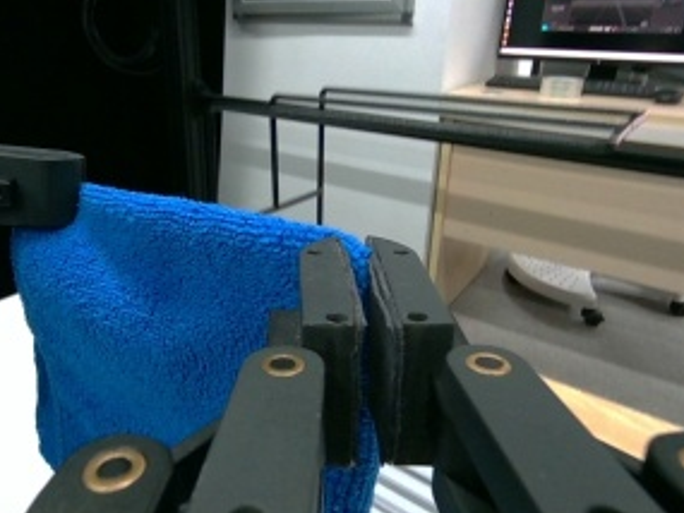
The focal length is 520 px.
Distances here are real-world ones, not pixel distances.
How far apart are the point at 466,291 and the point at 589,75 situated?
2.730 ft

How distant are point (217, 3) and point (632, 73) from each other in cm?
127.7

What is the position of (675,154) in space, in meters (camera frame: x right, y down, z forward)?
(0.579, -0.178, 0.942)

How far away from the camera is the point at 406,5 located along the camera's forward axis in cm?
137.6

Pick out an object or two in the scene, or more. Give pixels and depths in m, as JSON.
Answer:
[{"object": "blue cloth", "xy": [159, 308], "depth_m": 0.154}]

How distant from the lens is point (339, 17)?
150.2 centimetres

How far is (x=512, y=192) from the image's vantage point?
147.1 centimetres

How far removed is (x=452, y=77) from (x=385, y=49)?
0.671 feet

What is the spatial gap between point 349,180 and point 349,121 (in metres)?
0.433

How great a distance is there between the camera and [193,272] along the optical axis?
141mm

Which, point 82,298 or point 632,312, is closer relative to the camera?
point 82,298

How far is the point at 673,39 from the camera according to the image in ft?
4.866

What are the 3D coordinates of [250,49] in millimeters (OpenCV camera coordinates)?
(-306, -694, 1709)

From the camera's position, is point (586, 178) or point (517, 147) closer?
point (517, 147)

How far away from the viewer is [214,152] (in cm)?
160.8

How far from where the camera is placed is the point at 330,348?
76 mm

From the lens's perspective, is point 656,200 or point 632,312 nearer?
point 656,200

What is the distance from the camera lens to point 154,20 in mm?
1499
